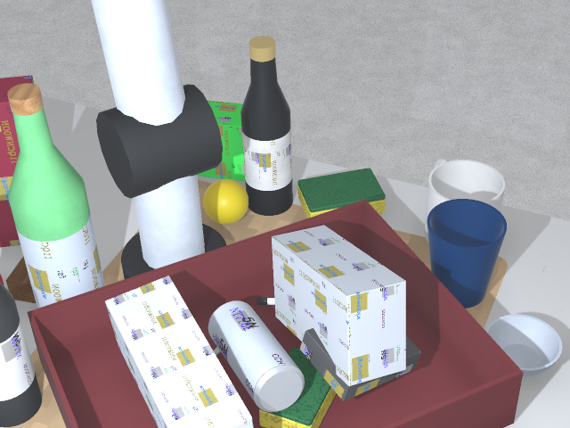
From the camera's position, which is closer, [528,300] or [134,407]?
[134,407]

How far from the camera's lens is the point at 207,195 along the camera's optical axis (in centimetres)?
118.2

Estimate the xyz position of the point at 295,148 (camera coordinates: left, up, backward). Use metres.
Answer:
(-0.029, 0.186, -2.729)

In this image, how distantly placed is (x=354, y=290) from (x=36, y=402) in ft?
1.149

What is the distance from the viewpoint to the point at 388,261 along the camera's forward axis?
110.0 cm

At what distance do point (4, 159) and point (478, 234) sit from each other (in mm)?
550

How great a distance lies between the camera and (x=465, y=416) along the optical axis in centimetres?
90.5

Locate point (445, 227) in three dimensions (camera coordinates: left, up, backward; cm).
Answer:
(-18.2, -1.6, -108.6)

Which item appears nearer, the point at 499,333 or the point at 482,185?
the point at 499,333

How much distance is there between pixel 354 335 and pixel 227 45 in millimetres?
2421

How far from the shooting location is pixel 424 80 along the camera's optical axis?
299.4 centimetres

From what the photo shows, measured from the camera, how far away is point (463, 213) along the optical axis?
42.55 inches

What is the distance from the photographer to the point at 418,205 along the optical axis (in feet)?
4.027

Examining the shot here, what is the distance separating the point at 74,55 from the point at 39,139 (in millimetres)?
2359

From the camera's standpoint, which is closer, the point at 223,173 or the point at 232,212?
the point at 232,212

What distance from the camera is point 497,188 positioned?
1150mm

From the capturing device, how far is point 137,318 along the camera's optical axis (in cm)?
93.3
